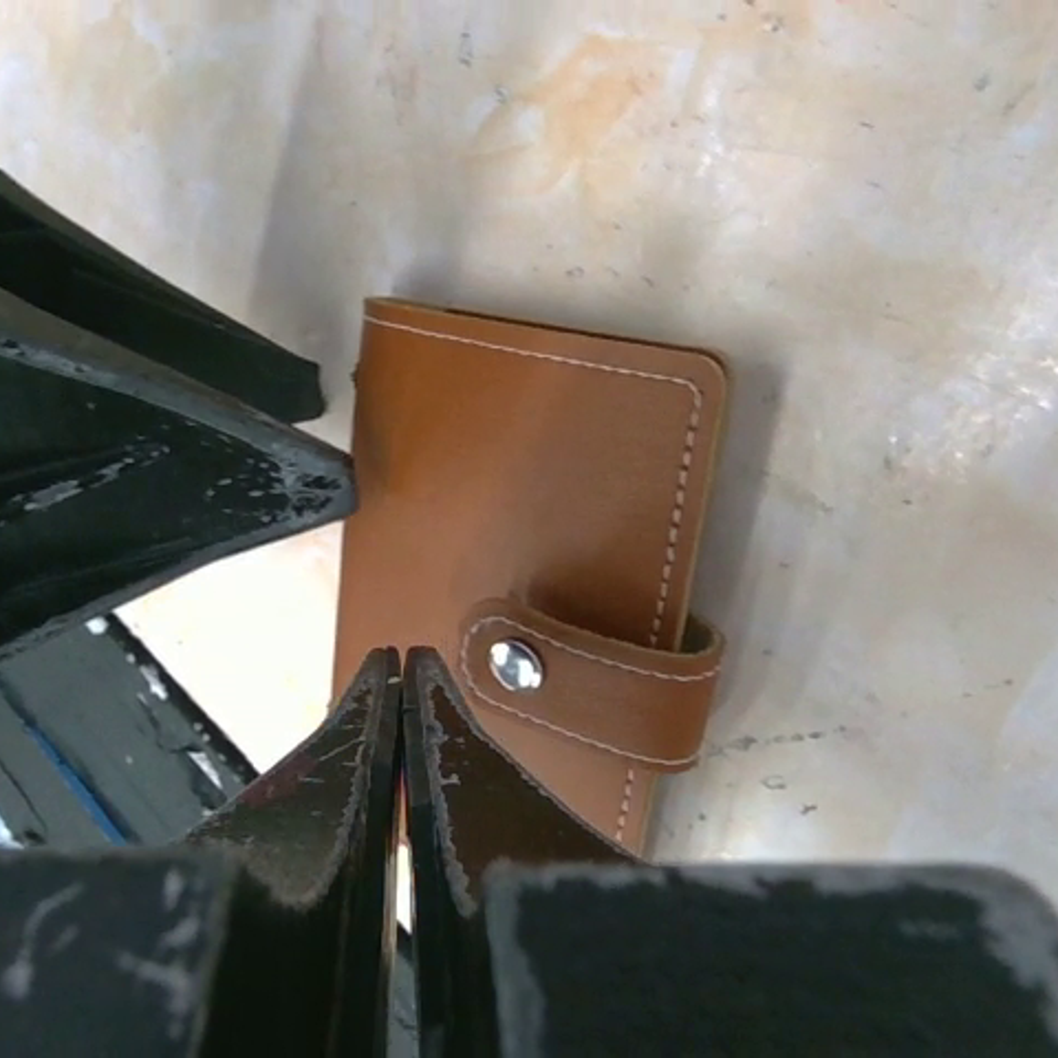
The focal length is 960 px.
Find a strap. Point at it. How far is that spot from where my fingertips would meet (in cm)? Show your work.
Where the fingertips would meet: at (404, 667), depth: about 14.9 cm
Strap: at (620, 695), depth: about 14.8 cm
Forward = object depth - fingertip depth = 14.8 - 14.9 = -0.1 cm
Right of the fingertips: about 3.3 cm
Down from the fingertips: about 0.4 cm
Straight-line distance = sqrt(forward^2 + right^2 + down^2) = sqrt((-0.1)^2 + 3.3^2 + 0.4^2) = 3.3 cm
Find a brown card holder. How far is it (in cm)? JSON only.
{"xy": [536, 430], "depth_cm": 15.4}
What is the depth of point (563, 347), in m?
0.148
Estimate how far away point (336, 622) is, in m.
0.202
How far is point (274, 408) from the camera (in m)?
0.201
